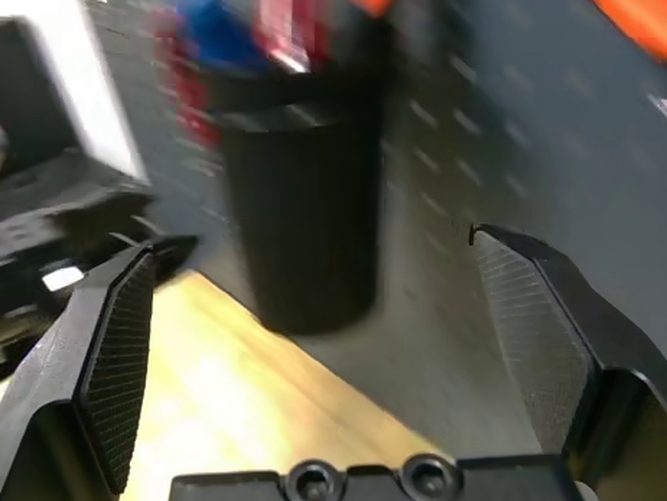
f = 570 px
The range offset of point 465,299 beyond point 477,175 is 1.9 inches.
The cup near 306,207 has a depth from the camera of 7.6 inches.
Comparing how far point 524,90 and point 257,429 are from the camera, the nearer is point 524,90.
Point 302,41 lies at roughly 8.1 inches from the camera.
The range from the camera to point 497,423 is 13.1 inches.
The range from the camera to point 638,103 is 7.3 inches.
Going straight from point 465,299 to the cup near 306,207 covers 5.4 inches.
